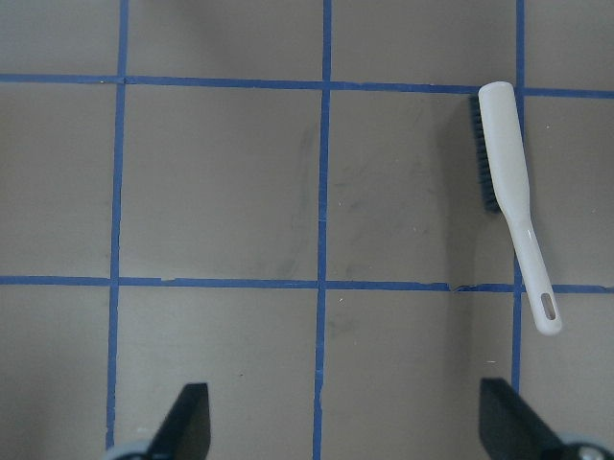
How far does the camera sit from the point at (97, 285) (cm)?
52.4 cm.
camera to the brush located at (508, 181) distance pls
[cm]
48.7 cm.
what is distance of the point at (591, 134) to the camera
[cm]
54.2 cm.
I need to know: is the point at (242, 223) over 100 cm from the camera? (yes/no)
No.
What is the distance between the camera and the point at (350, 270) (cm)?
53.4 cm.
